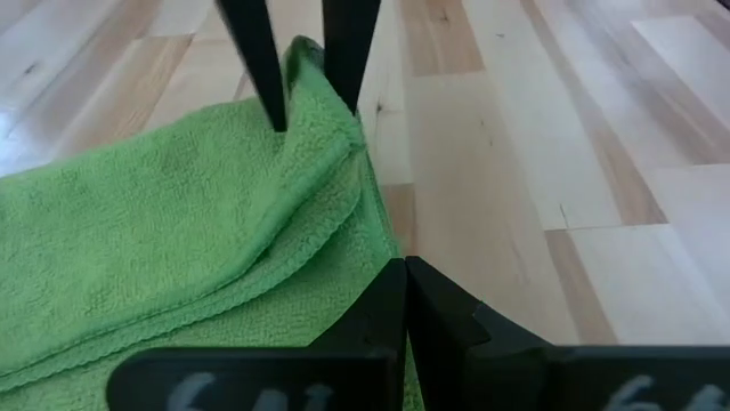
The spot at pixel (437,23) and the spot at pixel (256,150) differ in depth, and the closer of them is the spot at pixel (256,150).
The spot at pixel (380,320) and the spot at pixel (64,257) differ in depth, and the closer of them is the spot at pixel (380,320).
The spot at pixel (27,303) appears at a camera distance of 12.5 cm.
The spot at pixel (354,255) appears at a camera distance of 12.4 cm.
